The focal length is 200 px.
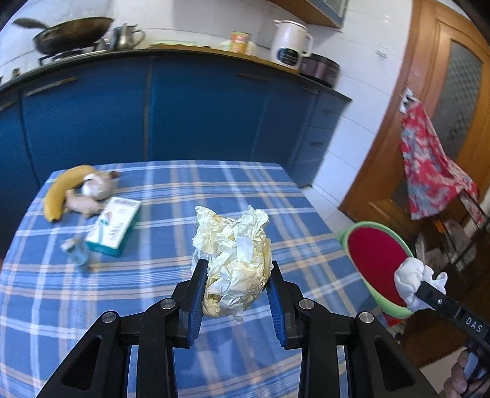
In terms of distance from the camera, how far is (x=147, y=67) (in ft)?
1.35

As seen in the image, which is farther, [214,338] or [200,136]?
[200,136]

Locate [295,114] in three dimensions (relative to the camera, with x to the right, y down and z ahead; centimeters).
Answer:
(25.2, -42.8, 92.6)

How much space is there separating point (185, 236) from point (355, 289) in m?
0.26

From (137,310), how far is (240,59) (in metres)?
0.72

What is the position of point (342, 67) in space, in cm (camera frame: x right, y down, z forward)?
(69.4, -95.5, 108.5)

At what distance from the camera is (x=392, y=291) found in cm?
37.7

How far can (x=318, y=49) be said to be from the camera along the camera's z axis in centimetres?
115.3

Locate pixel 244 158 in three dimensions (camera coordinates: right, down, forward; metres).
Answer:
(-0.005, -0.183, 0.897)

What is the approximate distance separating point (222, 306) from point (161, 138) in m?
0.61

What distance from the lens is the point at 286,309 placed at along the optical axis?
0.232 ft

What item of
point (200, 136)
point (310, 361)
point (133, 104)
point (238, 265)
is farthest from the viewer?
point (200, 136)

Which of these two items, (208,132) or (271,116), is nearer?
(208,132)

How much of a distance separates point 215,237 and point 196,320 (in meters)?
0.04

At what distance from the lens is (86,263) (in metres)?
0.18

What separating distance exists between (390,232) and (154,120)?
72.4 cm

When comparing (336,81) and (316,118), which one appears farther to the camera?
(336,81)

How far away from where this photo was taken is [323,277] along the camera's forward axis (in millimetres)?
251

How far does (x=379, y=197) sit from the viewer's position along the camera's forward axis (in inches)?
45.44

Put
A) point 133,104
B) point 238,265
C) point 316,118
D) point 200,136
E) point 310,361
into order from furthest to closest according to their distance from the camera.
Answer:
point 316,118 > point 200,136 > point 133,104 > point 238,265 > point 310,361

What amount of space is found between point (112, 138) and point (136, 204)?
360mm

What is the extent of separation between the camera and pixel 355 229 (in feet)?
1.32

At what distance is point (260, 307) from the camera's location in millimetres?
200
